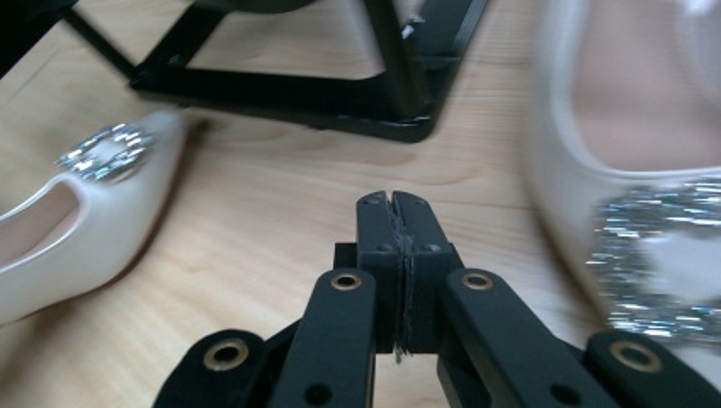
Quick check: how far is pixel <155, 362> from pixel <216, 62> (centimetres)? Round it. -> Around 22 centimetres
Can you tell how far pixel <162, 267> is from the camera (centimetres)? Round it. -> Around 21 centimetres
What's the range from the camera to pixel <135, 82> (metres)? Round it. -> Around 0.30 metres
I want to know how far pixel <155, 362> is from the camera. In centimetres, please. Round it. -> Around 18 centimetres
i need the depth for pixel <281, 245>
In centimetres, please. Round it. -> Around 19 centimetres
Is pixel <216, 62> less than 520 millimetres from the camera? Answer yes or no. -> Yes
